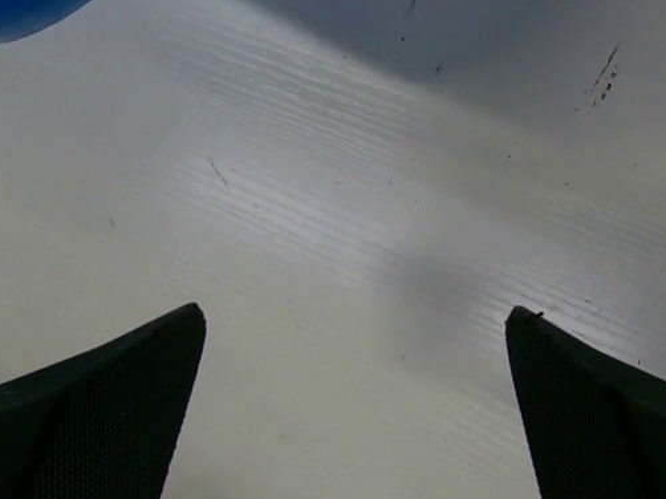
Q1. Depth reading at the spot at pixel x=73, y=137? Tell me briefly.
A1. Depth: 260mm.

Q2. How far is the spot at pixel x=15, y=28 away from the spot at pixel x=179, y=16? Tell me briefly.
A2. About 159mm, straight-line.

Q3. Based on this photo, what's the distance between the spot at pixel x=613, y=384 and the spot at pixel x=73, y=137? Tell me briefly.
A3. roughly 258mm

